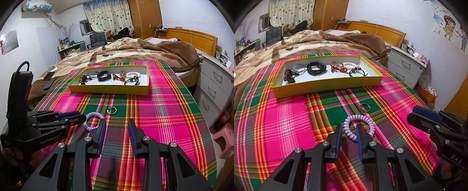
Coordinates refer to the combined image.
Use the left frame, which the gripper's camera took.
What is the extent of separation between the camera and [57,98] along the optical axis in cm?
30.7

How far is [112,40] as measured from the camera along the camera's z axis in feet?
6.84

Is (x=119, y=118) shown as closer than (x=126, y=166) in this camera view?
No

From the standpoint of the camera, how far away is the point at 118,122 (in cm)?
19.2

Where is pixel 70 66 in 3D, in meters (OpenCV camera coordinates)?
(-0.459, -0.321, 0.778)

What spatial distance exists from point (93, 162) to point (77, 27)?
311.4 cm

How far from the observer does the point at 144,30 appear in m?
1.51

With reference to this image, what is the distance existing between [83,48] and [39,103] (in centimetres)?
245.2

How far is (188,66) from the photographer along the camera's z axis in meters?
0.53

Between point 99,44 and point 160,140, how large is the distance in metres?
2.60

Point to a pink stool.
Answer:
(225, 136)

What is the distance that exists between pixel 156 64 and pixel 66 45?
107.37 inches

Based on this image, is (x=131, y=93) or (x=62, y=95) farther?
(x=62, y=95)

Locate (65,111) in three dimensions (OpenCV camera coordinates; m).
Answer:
(-0.155, 0.038, 0.244)

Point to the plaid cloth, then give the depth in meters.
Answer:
[168, 117], 0.178 meters

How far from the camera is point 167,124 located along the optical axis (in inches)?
6.52

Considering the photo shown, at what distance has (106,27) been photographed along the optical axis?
79.40 inches

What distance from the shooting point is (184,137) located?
0.13 m

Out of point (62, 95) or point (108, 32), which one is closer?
point (62, 95)

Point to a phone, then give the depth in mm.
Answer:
[49,83], 611 mm

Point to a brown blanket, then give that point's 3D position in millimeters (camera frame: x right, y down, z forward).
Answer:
(131,50), at (186, -579, 963)
